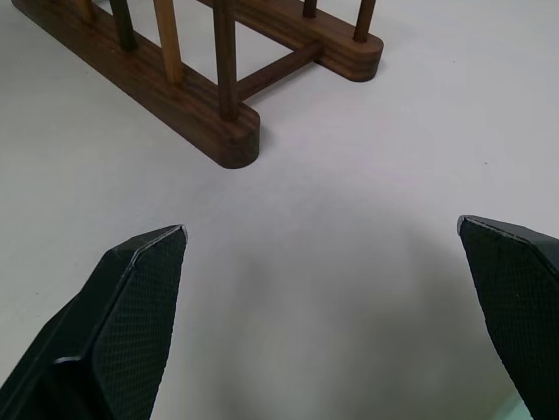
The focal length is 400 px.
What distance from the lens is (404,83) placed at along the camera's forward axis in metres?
0.224

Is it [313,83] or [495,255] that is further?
[313,83]

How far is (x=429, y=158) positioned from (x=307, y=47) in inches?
3.79

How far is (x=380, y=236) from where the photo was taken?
0.505 ft

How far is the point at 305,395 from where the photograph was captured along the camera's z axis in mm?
116

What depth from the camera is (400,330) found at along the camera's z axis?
0.425ft

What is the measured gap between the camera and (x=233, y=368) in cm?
11.9

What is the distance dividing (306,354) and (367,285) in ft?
0.111

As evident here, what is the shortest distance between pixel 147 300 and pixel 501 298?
73 millimetres

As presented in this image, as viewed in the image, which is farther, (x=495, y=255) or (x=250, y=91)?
(x=250, y=91)

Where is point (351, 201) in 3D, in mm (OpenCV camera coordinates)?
(30, -3, 165)

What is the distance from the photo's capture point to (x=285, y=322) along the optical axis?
0.130 m

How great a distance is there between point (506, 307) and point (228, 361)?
7.8cm

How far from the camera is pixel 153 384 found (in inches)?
3.01

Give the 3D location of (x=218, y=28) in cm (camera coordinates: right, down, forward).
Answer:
(-2.2, -6.6, 14.4)

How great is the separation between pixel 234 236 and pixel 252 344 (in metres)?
0.043

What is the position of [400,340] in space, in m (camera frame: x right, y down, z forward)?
(0.039, 0.043, 0.127)

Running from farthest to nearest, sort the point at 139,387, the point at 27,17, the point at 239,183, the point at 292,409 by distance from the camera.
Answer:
the point at 27,17
the point at 239,183
the point at 292,409
the point at 139,387

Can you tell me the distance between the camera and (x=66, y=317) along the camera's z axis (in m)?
0.062

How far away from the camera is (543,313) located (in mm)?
69

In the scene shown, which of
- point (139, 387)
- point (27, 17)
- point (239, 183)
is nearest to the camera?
point (139, 387)

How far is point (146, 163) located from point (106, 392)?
0.423 ft

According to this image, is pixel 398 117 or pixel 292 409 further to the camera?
pixel 398 117
